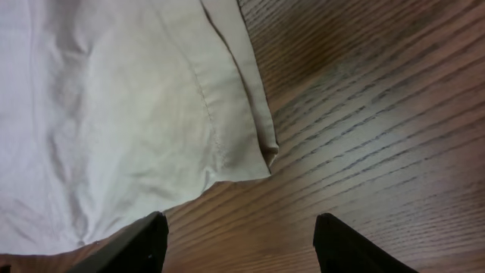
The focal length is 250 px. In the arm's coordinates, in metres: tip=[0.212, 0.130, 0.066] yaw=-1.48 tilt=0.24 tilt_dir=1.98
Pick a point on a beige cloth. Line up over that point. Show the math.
Beige cloth: pixel (137, 123)
Where the gripper would land: (266, 134)
Gap right in the image ≈ -0.096 m
Gap up in the image ≈ -0.004 m
Image right, in the arm's axes = (cos(yaw), sin(yaw)) = (cos(-1.48), sin(-1.48)) = (0.091, -0.996)
Image up, in the arm's axes = (-sin(yaw), cos(yaw)) = (0.996, 0.091)
Move = gap right * image right + gap up * image up = -0.096 * (0.091, -0.996) + (-0.004) * (0.996, 0.091) = (-0.013, 0.095) m
New position = tip + move = (0.212, 0.130) + (-0.013, 0.095) = (0.199, 0.225) m
Distance to move = sqrt((-0.013)^2 + 0.095^2) = 0.096 m
Lined up to begin with (within 0.02 m)? 0.096 >= 0.02, so no
